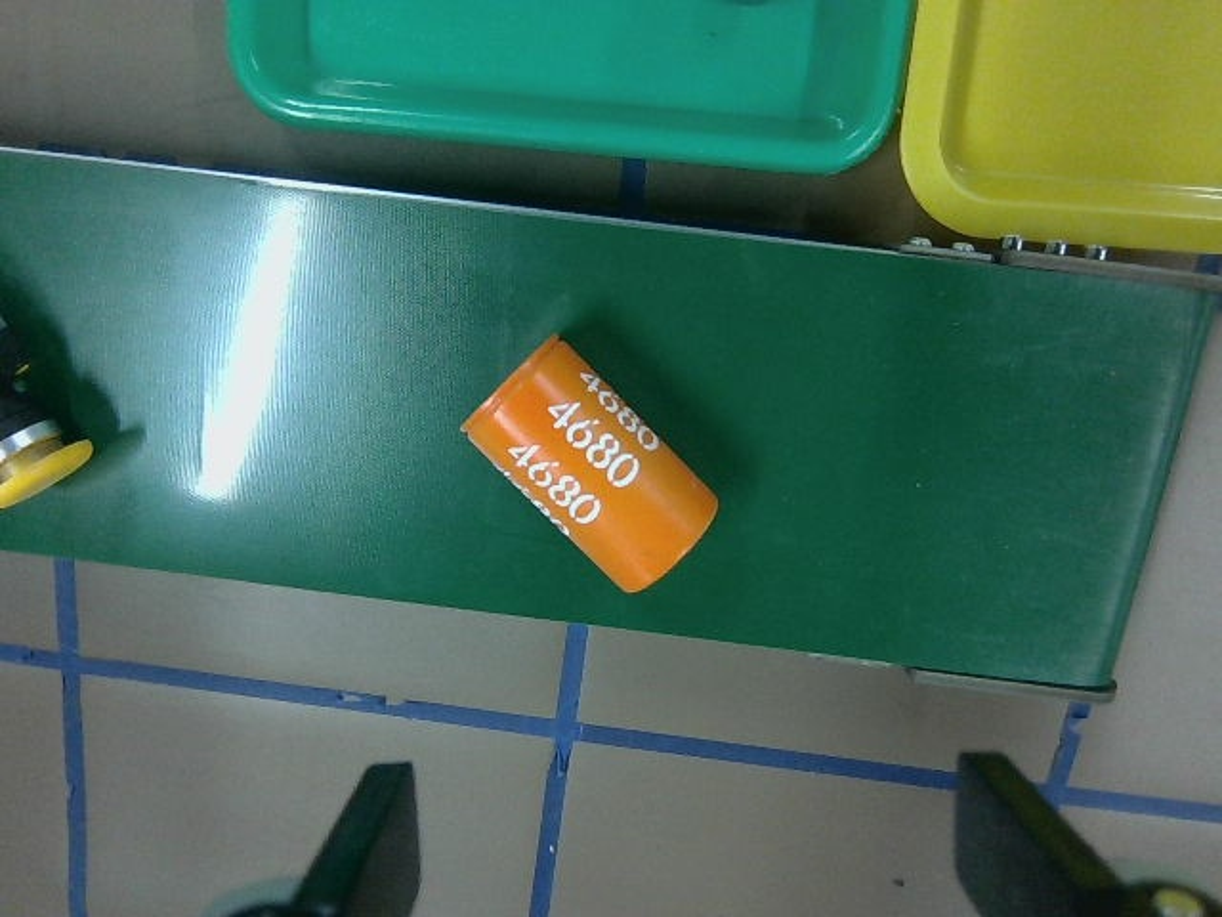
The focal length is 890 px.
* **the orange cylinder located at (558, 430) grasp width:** 4.5cm
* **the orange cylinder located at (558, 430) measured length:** 8.2cm
